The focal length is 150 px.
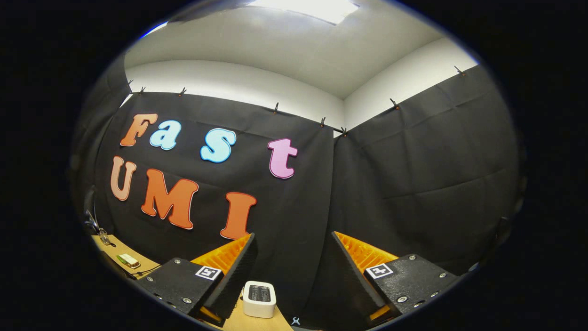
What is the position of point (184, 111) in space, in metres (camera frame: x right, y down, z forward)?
(-0.691, -0.413, 0.754)

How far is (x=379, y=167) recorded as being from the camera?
701 millimetres

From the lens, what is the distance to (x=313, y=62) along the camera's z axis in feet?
5.41

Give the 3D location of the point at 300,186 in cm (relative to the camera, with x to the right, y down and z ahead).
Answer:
(3.7, 12.8, 85.3)

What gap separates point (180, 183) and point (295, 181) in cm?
63.6

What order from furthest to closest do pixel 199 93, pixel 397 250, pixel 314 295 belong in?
1. pixel 199 93
2. pixel 314 295
3. pixel 397 250

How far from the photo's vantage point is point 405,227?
0.46m

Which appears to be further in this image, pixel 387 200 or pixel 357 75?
pixel 357 75

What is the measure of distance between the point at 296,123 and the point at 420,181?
790 millimetres

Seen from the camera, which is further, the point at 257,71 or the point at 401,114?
the point at 257,71

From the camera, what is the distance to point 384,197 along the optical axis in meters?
0.61

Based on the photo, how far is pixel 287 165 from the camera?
2.822 feet

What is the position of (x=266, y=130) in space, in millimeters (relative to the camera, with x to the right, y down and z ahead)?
(-157, -237, 878)

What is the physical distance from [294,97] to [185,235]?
206.2 cm

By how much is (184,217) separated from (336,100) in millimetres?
2445

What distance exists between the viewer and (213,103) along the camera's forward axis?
0.83 meters

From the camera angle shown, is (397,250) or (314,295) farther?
(314,295)

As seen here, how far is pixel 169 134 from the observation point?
2.229ft

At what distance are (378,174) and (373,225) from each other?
281 millimetres

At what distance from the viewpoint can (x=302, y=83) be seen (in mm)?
2037

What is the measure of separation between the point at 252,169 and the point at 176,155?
1.473ft

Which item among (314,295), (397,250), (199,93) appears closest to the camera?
(397,250)

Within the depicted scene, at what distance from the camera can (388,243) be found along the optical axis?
0.48m
